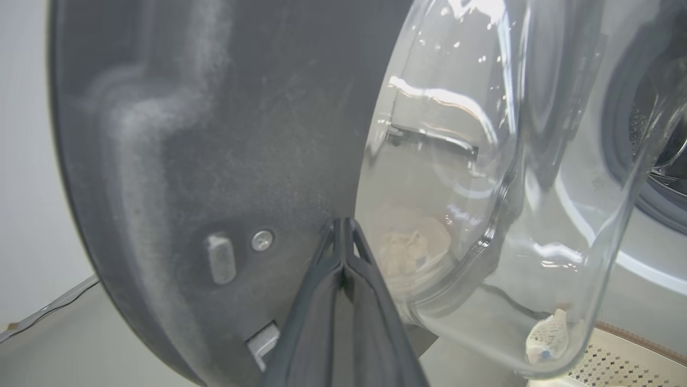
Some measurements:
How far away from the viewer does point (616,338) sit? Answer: 37.6 centimetres
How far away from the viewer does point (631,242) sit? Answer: 35.9 centimetres
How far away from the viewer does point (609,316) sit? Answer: 40.8 centimetres
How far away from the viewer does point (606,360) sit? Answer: 39.6 centimetres
